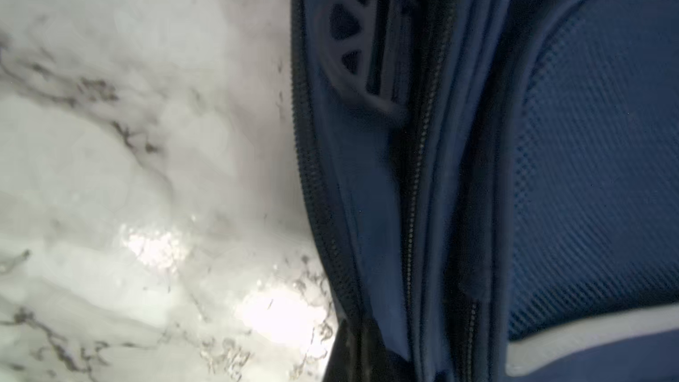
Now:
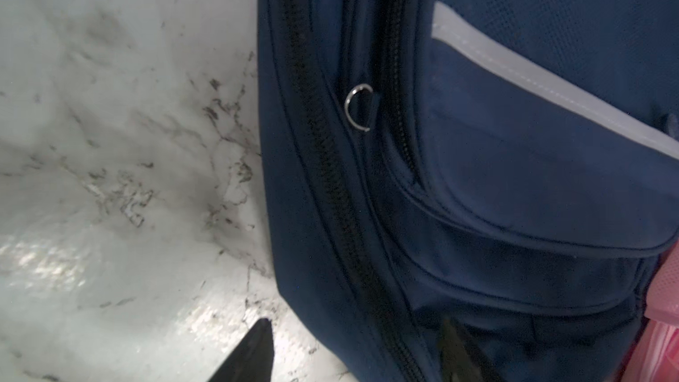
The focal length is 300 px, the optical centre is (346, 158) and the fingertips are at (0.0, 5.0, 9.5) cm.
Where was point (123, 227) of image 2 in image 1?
out of view
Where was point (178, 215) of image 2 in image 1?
[268, 371]
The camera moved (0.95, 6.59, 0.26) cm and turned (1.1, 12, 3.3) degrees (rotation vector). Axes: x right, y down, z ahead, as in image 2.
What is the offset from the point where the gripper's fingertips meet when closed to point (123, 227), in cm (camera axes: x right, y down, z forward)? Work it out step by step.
Same point in image 1: out of view, so can't triangulate
Depth by eye: about 10.1 cm
Right of the camera = (x - centre x) * depth / focal length = (123 - 346) * 10.1 / 300 = -7.5 cm
Down from the camera = (y - centre y) * depth / focal length = (227 - 158) * 10.1 / 300 = 2.3 cm
Offset = (right, down, depth) - fingertips = (-7.5, 2.3, 10.1) - (0.0, 5.0, 9.5) = (-7.5, -2.7, 0.6) cm
Would closing now pinch that exact spot? no
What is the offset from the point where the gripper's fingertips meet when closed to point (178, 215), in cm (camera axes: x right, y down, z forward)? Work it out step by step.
Same point in image 1: (268, 371)
Lens distortion: small
Without the rotation = (268, 371) rotated by (-1.1, -12, -3.3) degrees = (209, 403)
Shift in y = 403 - 215 = 188 px
Pixels from centre = 403 - 158 = 245 px
Depth = (focal length * move down - pixels from centre * move ahead) / shift = (300 * 6.59 - 245 * 0.26) / 188 = (1977 - 63.7) / 188 = 1913.3 / 188 = 10.2 cm
Right of the camera = (x - centre x) * depth / focal length = (178 - 346) * 10.2 / 300 = -5.7 cm
Down from the camera = (y - centre y) * depth / focal length = (215 - 158) * 10.2 / 300 = 1.9 cm
Offset = (right, down, depth) - fingertips = (-5.7, 1.9, 10.2) - (0.0, 5.0, 9.5) = (-5.7, -3.1, 0.7) cm
Would closing now pinch that exact spot? no
